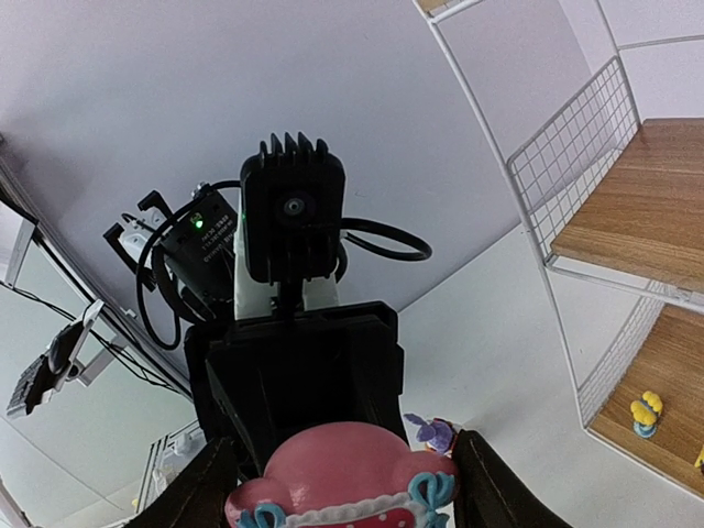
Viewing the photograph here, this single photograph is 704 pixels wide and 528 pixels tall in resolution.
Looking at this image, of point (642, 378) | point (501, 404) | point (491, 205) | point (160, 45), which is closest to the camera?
point (642, 378)

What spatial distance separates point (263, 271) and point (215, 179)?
0.49m

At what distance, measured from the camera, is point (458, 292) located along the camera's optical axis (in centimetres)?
64.5

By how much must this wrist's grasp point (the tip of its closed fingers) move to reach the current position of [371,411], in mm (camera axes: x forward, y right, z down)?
(29, 10, -2)

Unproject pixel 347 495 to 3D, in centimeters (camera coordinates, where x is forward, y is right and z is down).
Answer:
(6.8, 0.1, 4.7)

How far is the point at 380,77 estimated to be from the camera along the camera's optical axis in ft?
1.84

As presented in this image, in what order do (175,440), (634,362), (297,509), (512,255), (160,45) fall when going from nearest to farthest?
1. (297,509)
2. (634,362)
3. (160,45)
4. (512,255)
5. (175,440)

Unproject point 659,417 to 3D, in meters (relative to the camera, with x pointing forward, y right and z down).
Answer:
(0.265, 0.315, 0.153)

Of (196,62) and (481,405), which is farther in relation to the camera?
(196,62)

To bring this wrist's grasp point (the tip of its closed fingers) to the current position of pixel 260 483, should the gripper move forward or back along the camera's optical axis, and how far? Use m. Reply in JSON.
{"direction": "back", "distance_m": 0.021}

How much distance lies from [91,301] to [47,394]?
20.0 centimetres

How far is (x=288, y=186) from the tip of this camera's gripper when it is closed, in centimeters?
8.6

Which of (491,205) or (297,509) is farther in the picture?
(491,205)

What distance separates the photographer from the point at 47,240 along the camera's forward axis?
1.726 ft

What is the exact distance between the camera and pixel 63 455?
43.96 inches

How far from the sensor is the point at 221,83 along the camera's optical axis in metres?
0.52

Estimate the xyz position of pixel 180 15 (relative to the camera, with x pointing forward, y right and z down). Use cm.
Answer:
(46.6, -25.5, -38.9)

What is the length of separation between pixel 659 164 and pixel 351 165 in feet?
1.53

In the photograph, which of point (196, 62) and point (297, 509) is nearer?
point (297, 509)

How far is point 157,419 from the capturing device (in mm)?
1070

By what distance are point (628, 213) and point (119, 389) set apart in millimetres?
1315

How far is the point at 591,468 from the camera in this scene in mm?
288

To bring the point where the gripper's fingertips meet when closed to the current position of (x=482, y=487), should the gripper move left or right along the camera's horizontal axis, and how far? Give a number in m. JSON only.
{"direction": "right", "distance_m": 0.030}

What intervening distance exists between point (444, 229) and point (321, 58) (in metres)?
0.37

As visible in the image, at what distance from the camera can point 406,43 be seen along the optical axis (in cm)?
54.6

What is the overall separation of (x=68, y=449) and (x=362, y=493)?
1.67 metres

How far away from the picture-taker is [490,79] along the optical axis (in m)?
0.59
